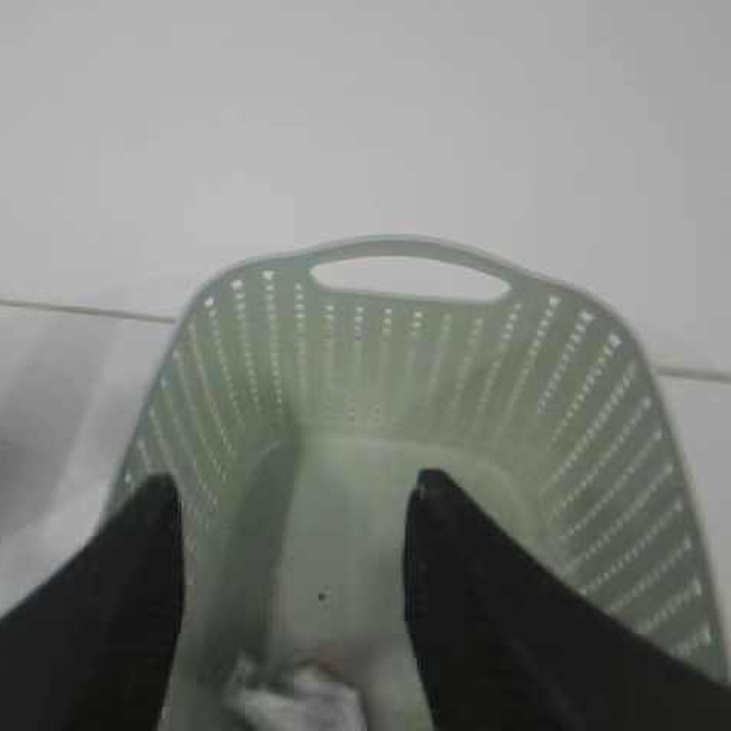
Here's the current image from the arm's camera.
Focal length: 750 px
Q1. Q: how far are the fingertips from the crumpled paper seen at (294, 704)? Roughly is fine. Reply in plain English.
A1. Looks like 160 mm.

